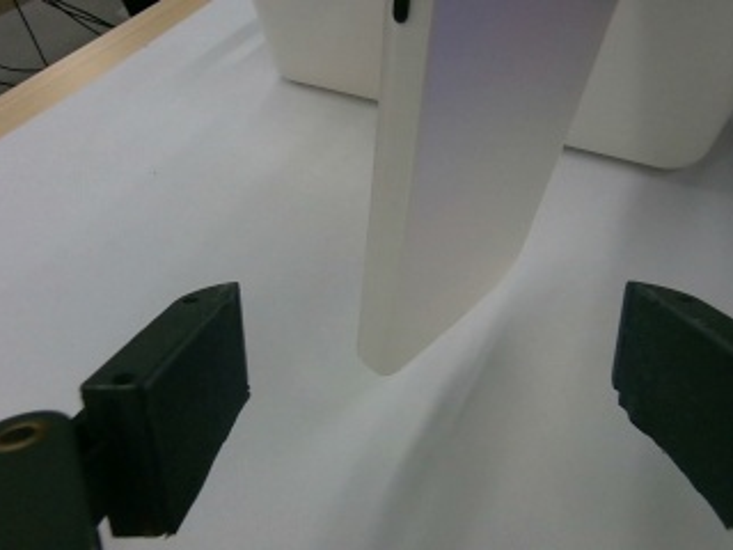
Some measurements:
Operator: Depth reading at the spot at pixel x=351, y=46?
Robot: 283 mm
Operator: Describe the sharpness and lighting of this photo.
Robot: The photo is slightly soft and grainy, with diffuse lighting and faint shadows.
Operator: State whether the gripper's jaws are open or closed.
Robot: The gripper's jaws are open, with a wide gap between them.
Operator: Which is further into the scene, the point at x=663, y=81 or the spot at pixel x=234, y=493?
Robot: the point at x=663, y=81
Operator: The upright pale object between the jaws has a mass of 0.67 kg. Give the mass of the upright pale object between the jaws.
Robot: 0.67 kg
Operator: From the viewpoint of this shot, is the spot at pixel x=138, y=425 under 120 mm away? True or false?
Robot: true
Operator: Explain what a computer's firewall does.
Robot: A firewall monitors network traffic and blocks connections that its rules don't allow.
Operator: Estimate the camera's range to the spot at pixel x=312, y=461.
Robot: 176 mm
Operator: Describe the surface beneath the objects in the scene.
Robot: It is a flat, plain white surface with a light wooden edge visible at the top left.
